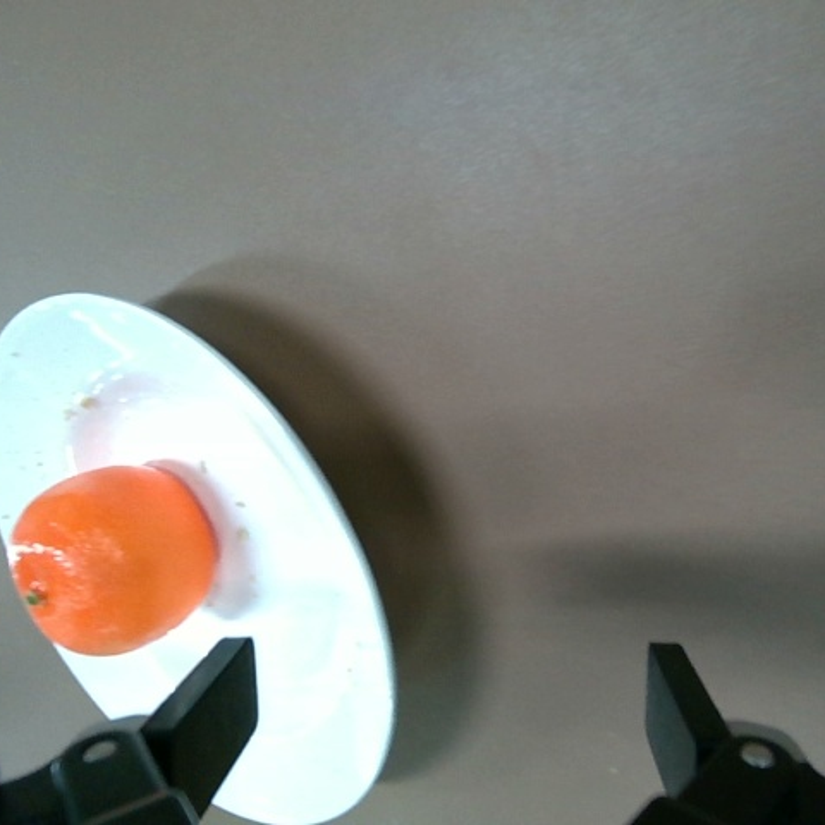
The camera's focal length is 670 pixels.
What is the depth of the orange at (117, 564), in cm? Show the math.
Real size ≈ 6.8 cm
Opposite edges: (74, 477), (154, 638)
Size in the image = √((154 - 74)² + (638 - 477)²) = 180 px
Distance from the camera = focal length × real size / size in the image = 670 × 6.8 / 180 = 25.3 cm
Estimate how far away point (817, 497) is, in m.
0.16
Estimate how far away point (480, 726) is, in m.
0.24
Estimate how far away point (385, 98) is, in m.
0.18
